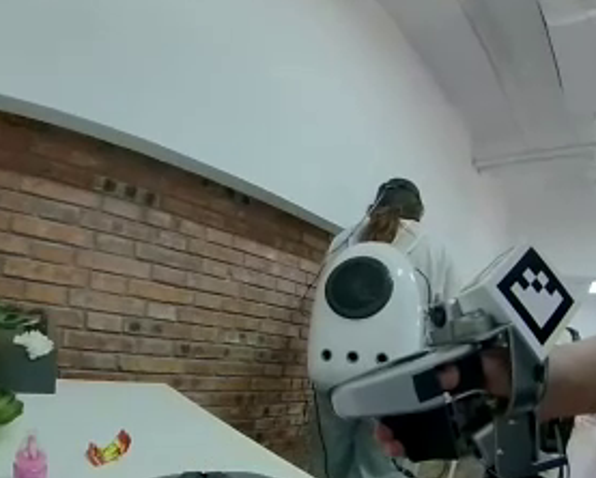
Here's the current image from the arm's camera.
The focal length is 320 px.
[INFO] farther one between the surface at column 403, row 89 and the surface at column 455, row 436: surface at column 403, row 89
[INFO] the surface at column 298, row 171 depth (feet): 4.2
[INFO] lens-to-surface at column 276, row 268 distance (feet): 4.4
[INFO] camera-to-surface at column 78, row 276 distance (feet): 2.5
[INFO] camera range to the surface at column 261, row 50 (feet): 4.0
